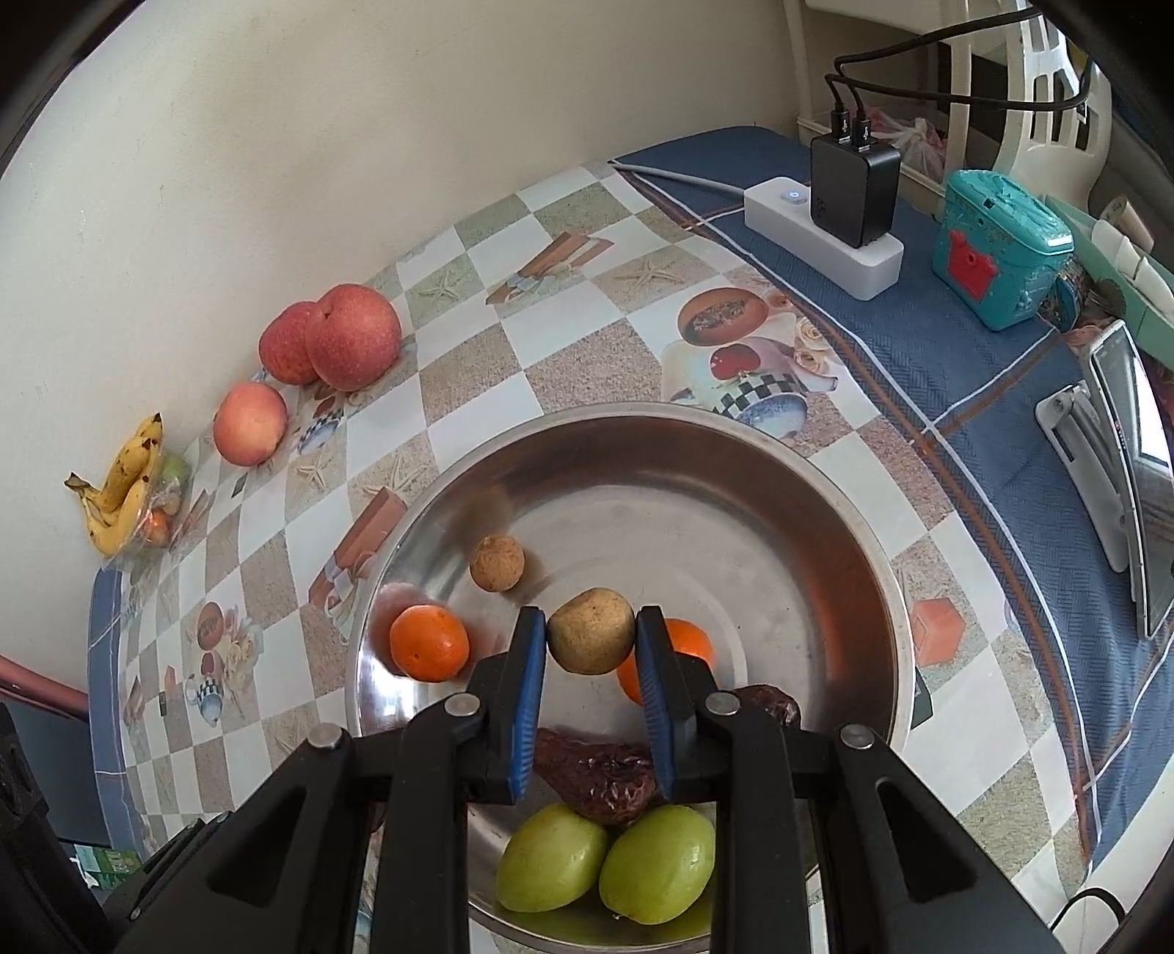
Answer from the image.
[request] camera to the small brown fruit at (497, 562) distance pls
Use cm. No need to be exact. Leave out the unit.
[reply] 19
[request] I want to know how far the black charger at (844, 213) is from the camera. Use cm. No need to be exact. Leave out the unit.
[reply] 18
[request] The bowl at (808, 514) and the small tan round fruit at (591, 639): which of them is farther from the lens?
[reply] bowl
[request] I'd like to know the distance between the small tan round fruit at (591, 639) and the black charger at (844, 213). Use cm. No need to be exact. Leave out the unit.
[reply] 26
